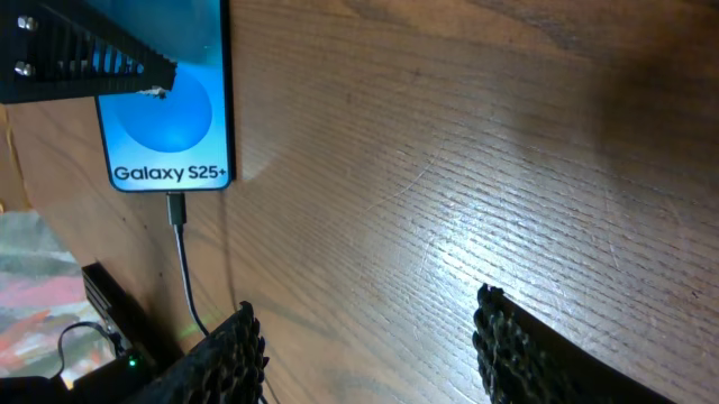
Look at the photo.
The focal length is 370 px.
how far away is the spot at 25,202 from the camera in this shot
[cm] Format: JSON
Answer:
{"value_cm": 75.4}
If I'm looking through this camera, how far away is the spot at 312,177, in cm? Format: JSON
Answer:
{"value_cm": 20.8}
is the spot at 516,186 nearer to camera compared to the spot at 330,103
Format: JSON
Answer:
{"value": true}
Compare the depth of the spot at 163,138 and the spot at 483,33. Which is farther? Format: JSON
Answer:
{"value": "spot at 163,138"}
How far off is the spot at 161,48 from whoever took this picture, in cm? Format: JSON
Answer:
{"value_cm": 21.5}
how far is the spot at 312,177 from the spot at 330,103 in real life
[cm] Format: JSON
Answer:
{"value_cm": 4.4}
